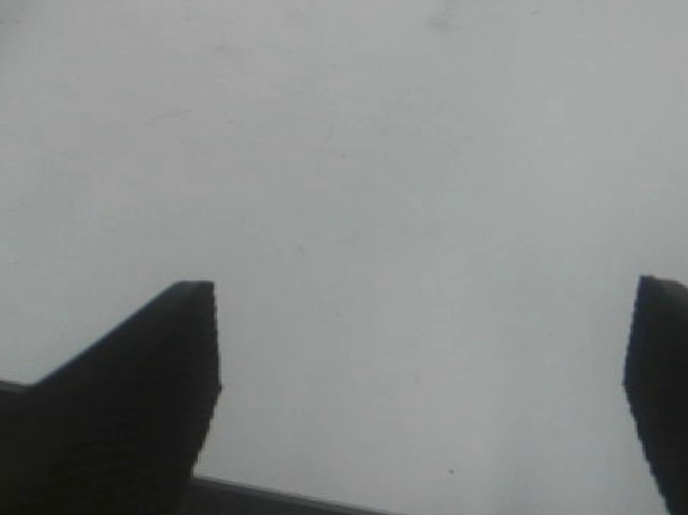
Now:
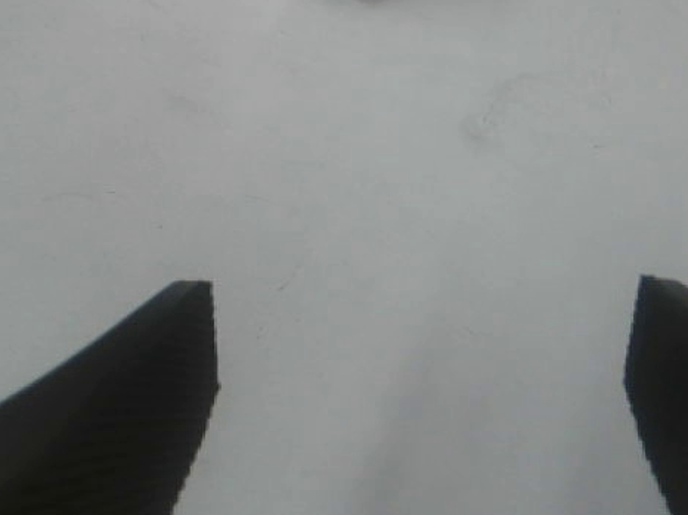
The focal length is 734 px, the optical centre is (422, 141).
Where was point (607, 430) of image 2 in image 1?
[585, 179]
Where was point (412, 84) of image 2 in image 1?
[385, 5]
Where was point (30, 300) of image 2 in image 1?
[152, 178]
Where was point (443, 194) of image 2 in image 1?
[426, 64]
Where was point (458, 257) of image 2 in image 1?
[447, 99]
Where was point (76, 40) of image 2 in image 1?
[141, 28]
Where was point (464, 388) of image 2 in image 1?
[472, 174]
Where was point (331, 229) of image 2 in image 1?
[350, 100]
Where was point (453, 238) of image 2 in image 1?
[440, 89]
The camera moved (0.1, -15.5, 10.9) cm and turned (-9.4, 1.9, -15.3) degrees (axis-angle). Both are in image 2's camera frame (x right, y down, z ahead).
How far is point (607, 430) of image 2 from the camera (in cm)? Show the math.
In image 1: (585, 179)
Lens distortion: small
With the camera's turn undone = (585, 179) rotated by (9.4, -1.9, 15.3) degrees = (560, 98)
Parallax in y = 98 - 430 = -332 px
Pixels from centre = 98 - 141 = -43 px
Depth = (focal length * move down - pixels from centre * move ahead) / parallax = (734 * (-15.5) - (-43) * 10.9) / (-332) = (-11377 - (-468.7)) / (-332) = -10908.3 / (-332) = 32.9 cm
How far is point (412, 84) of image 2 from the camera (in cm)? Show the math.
In image 1: (385, 5)
Lens distortion: small
With the camera's turn undone = (385, 5) rotated by (9.4, -1.9, 15.3) degrees = (414, -132)
Parallax in y = -132 - 84 = -216 px
Pixels from centre = -132 - 141 = -273 px
Depth = (focal length * move down - pixels from centre * move ahead) / parallax = (734 * (-15.5) - (-273) * 10.9) / (-216) = (-11377 - (-2975.7)) / (-216) = -8401.3 / (-216) = 38.9 cm
